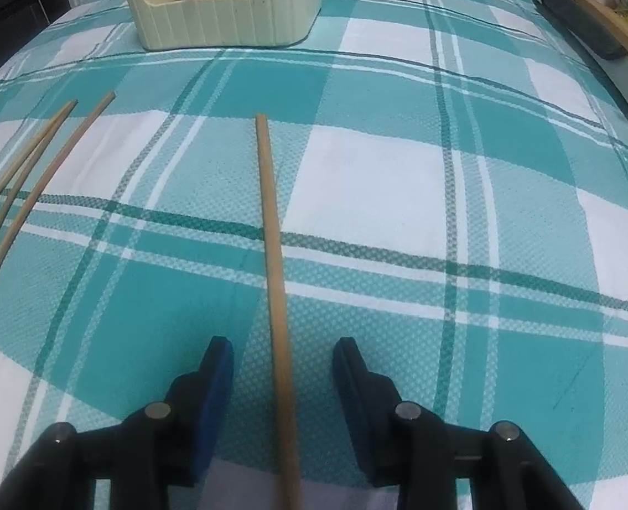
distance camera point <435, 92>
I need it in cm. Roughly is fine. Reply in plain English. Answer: Somewhere near 21cm.
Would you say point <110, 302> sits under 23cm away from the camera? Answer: Yes.
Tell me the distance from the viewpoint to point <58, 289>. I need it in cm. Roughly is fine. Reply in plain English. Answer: Maybe 13cm.
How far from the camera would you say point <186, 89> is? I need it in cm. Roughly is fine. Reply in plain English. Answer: Around 20cm.
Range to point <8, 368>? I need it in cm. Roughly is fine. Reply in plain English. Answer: Around 11cm.
